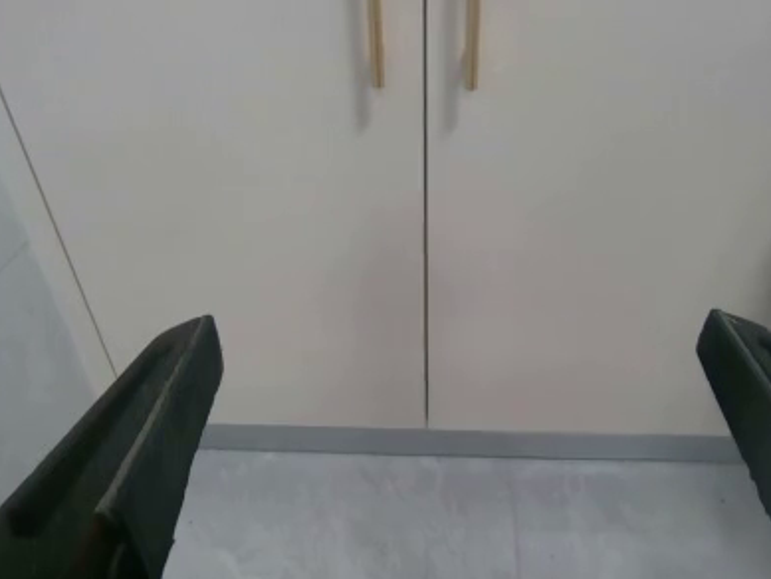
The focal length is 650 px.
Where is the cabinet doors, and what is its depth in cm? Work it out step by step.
Position in the image: (280, 199)
Edges: (54, 213), (423, 213)
Size in pixels = 423 - 54 = 369 px
Actual size ≈ 38.9 cm
Depth = focal length * actual size / size in pixels = 650 * 38.9 / 369 = 68.5 cm
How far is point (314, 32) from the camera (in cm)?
55.6
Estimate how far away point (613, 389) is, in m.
0.821
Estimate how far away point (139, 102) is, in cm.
60.1
